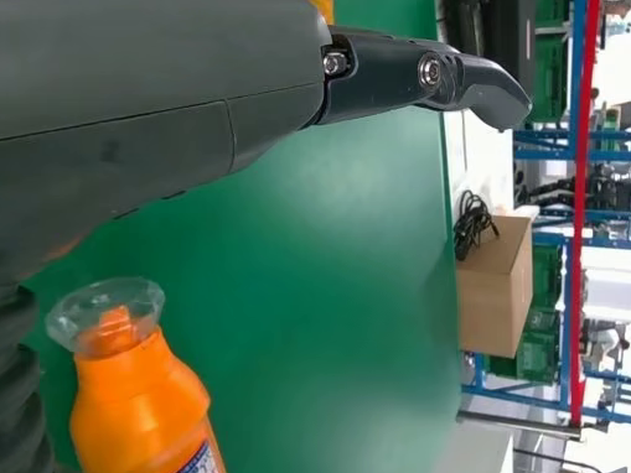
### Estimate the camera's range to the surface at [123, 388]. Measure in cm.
32.7cm

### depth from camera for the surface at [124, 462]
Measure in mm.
324mm

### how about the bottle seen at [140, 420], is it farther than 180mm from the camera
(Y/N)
Y

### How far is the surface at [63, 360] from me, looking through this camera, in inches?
14.4in

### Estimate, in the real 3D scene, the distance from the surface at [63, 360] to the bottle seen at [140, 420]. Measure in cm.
7.6cm

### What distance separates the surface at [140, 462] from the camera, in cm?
32.5cm

